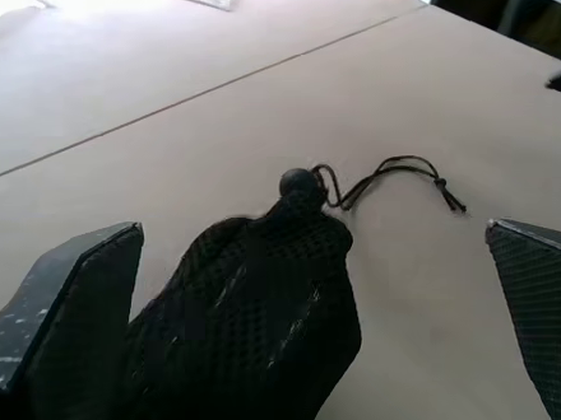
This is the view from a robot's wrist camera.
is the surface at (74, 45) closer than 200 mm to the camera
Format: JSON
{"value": false}

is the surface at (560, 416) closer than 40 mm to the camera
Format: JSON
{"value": false}

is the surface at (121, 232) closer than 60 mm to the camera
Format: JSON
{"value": false}

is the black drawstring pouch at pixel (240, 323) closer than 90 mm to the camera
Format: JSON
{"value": false}

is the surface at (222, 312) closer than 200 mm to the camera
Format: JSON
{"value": true}

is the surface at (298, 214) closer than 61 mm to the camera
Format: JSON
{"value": false}

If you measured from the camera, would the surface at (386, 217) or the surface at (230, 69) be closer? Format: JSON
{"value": "surface at (386, 217)"}

